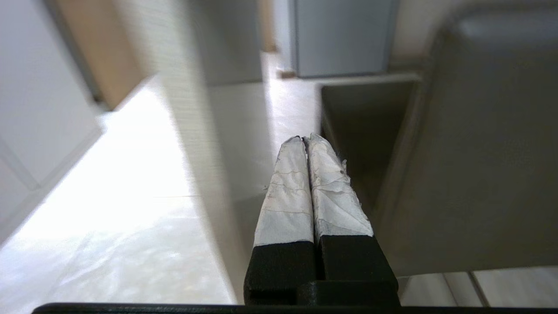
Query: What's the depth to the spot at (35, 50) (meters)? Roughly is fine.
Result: 1.23 m
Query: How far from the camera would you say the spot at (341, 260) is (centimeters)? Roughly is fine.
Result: 7 cm
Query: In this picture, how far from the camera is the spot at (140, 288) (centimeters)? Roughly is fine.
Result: 91 cm
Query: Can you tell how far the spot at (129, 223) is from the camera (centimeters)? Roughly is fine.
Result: 113 cm
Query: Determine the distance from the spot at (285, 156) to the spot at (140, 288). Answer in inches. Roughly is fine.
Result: 40 in
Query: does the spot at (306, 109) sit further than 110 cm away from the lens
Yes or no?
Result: yes
